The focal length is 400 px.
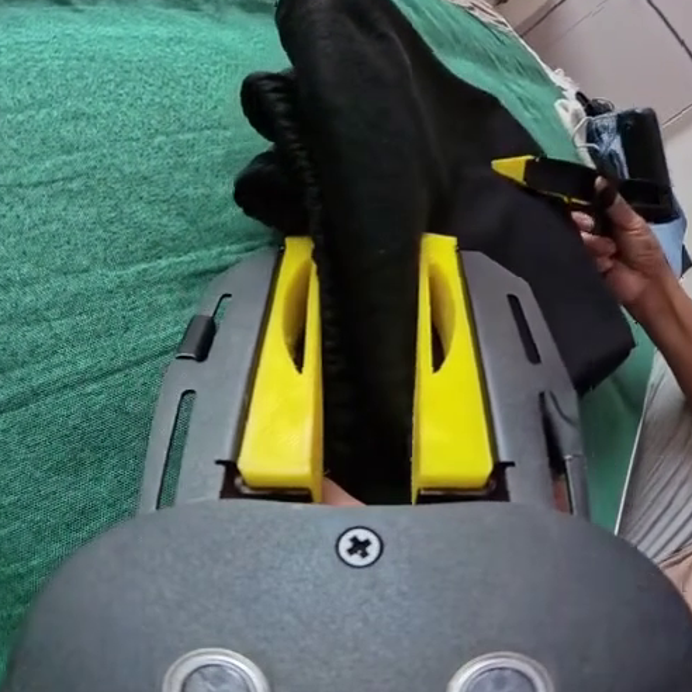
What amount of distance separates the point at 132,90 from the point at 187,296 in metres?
0.149

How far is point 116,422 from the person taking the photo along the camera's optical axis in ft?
0.547

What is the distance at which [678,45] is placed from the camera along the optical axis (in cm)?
155.8

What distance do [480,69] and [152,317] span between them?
2.494 feet

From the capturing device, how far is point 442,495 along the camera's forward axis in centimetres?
7.1

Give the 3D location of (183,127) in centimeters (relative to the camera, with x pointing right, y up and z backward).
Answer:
(-11.0, 13.6, -22.0)

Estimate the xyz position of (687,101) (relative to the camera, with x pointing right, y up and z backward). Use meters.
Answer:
(2.413, 1.540, -1.753)

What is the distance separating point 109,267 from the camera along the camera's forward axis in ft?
0.586

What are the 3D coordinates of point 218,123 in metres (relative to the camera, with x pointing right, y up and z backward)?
(-0.092, 0.149, -0.237)

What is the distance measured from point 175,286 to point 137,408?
6.5 centimetres

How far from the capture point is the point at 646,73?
5.986 feet

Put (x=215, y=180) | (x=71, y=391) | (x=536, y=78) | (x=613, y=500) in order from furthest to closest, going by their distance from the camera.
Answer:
(x=536, y=78)
(x=613, y=500)
(x=215, y=180)
(x=71, y=391)

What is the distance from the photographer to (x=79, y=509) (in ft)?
0.484

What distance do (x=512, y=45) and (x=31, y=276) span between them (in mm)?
1221

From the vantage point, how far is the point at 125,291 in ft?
0.596

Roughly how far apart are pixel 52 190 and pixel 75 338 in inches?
3.16

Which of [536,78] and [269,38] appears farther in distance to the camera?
[536,78]

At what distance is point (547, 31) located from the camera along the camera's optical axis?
2.060 meters

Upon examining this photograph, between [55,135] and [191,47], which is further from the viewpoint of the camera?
[191,47]

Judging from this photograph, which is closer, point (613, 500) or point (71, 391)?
point (71, 391)

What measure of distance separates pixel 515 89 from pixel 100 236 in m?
0.882

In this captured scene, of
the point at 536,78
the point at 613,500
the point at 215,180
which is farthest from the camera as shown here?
the point at 536,78

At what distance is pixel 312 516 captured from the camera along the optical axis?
0.191 feet
